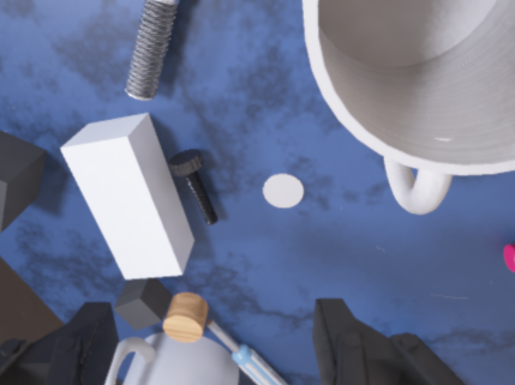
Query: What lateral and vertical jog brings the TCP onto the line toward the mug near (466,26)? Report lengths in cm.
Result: The end effector points straight at the mug near (466,26) after shifting 11.0 cm right and 7.8 cm up.
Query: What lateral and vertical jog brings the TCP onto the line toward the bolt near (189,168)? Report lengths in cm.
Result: The end effector points straight at the bolt near (189,168) after shifting 1.9 cm left and 0.3 cm up.
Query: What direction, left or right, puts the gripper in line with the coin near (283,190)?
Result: The lateral correction needed for the coin near (283,190) is to the right.
